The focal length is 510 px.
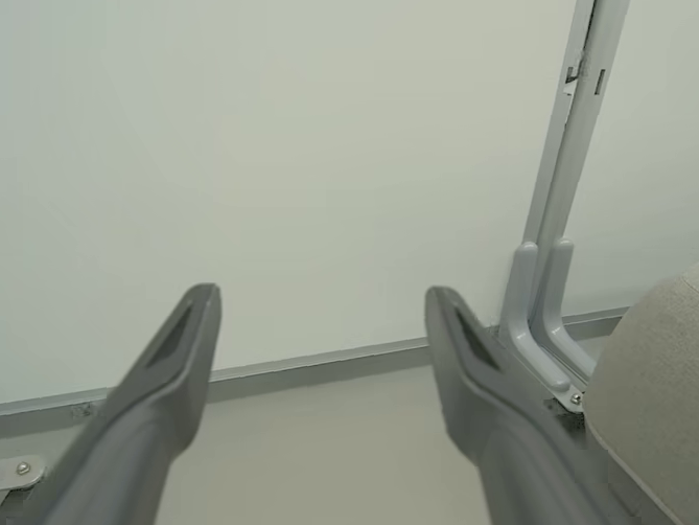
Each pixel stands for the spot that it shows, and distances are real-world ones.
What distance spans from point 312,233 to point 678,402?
427 mm

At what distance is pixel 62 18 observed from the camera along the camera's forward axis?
1.503ft

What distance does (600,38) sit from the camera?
0.684 meters

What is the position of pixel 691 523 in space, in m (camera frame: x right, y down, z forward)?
(0.323, 0.247, 0.493)

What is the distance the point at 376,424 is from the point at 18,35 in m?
0.633

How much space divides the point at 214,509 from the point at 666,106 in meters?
0.820

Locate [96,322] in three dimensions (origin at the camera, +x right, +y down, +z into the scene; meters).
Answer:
(-0.309, 0.074, 0.605)

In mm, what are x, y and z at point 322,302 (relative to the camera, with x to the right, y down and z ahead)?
(-37, 57, 714)

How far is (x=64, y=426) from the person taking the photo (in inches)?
26.34

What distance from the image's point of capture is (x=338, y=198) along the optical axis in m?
0.649

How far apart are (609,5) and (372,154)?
353 millimetres

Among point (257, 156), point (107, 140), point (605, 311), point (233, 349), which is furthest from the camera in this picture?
point (605, 311)

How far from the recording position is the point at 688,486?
496 millimetres

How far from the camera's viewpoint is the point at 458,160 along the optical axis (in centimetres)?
68.9

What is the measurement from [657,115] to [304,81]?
0.527 m

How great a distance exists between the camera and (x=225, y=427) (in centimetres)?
70.9

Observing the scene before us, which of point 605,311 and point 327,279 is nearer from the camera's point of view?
point 327,279

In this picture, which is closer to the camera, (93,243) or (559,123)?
(93,243)

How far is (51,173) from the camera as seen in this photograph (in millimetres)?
512

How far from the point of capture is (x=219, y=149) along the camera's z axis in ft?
1.863

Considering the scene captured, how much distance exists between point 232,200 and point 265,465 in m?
0.345

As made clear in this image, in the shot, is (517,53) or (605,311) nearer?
(517,53)

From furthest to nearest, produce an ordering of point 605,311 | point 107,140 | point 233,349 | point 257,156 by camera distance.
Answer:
point 605,311
point 233,349
point 257,156
point 107,140
